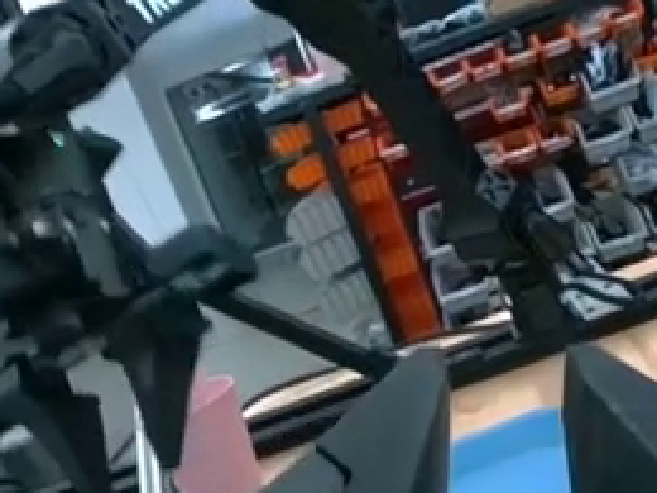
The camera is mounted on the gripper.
### Compute the depth of point (387,226) in camera coordinates. Measure in m.
~2.73 metres.

### For the log: distance between point (147,357) and point (554,140)? Measure in m.
~2.06 metres.

### Answer this for the image: point (349,451) closer to the camera than point (147,357)?
Yes.

### Tell me the distance from the viewpoint to point (418,284). Measure in m.
~2.72 metres.

### What's the as-the-crow-flies distance from point (387,8) to point (387,226)? Measure in m.
~2.09 metres.

### Between point (360,168) and point (418,284), what's the distance? Measure in m.
~0.43 metres.

### Depth comparison between point (554,140) and point (360,168): which is farther?
Point (360,168).

### Would you say point (387,8) lies more than 1.2 metres from where the camera is?
No.

